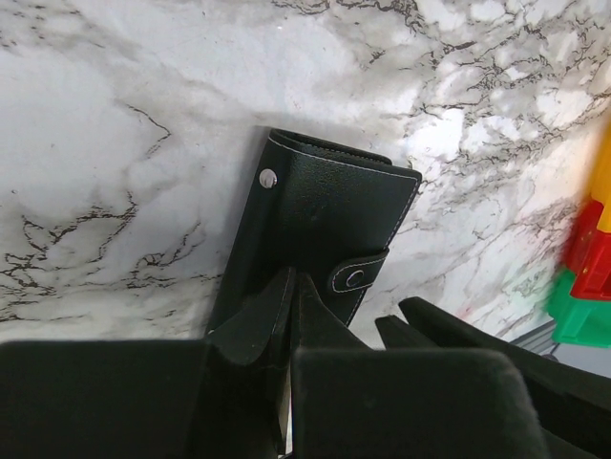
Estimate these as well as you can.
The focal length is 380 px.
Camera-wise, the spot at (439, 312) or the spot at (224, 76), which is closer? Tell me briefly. The spot at (224, 76).
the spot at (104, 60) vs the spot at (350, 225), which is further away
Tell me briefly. The spot at (350, 225) is the farther one.
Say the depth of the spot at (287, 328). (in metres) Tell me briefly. Looks like 0.095 metres.
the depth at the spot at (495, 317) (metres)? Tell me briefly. 0.412 metres, roughly.
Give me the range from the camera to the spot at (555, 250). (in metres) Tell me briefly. Roughly 0.404 metres.
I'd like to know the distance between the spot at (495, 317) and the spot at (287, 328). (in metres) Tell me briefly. 0.388 metres
